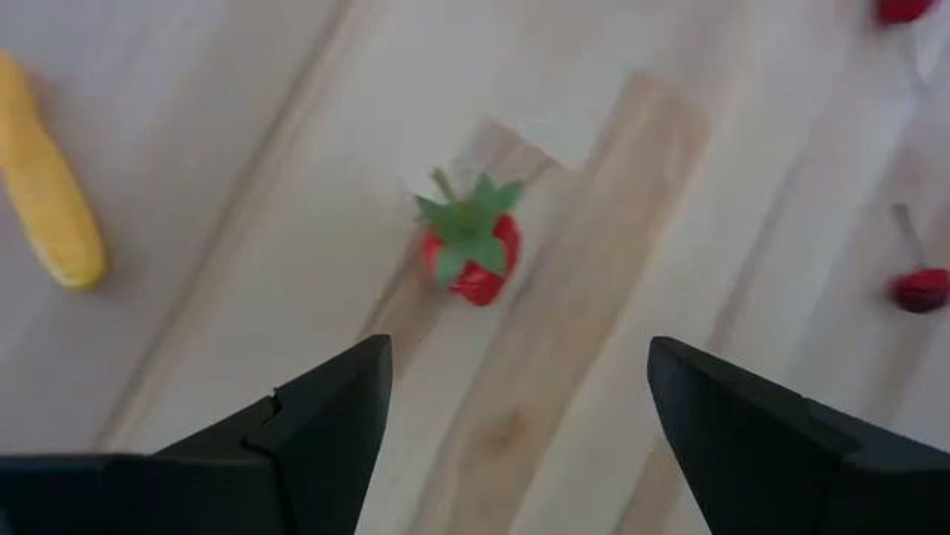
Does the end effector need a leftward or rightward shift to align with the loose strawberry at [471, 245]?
left
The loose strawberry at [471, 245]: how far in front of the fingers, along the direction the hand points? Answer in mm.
38mm
